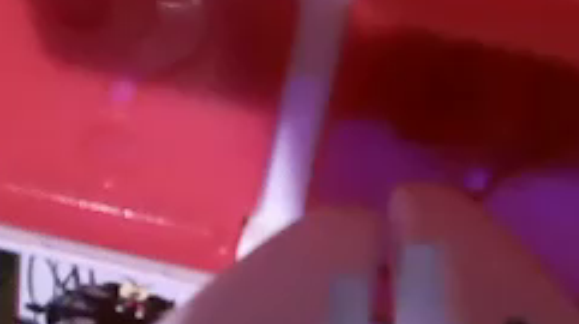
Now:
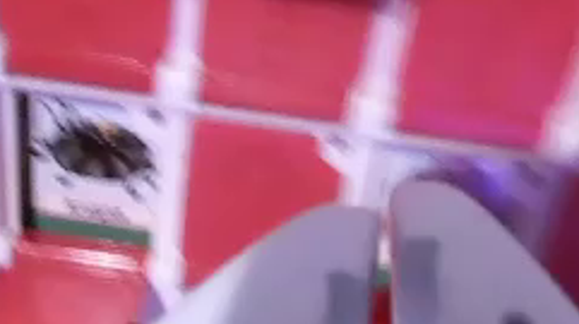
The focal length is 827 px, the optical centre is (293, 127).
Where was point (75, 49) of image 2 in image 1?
[96, 197]
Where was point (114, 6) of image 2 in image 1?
[169, 135]
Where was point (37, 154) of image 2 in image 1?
out of view
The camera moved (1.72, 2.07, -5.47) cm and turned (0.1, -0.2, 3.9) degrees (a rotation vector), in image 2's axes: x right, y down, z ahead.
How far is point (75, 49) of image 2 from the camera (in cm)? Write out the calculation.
Match in image 1: (96, 197)
Lens distortion: small
Corrected for the turn = (96, 197) rotated by (-0.1, 0.2, -3.9) degrees = (104, 212)
Parallax in y = 212 - 49 = 163 px
Pixels from centre = 212 - 127 = 85 px
Depth = (focal length · move down - pixels from centre · move ahead) / parallax = (827 · 2.07 - 85 · (-5.47)) / 163 = (1711.89 - (-464.95)) / 163 = 2176.84 / 163 = 13.4 cm
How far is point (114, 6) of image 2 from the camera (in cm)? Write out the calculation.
Match in image 1: (169, 135)
Lens distortion: small
Corrected for the turn = (169, 135) rotated by (-0.1, 0.2, -3.9) degrees = (173, 145)
Parallax in y = 145 - 6 = 139 px
Pixels from centre = 145 - 127 = 18 px
Depth = (focal length · move down - pixels from centre · move ahead) / parallax = (827 · 2.07 - 18 · (-5.47)) / 139 = (1711.89 - (-98.46)) / 139 = 1810.35 / 139 = 13.0 cm
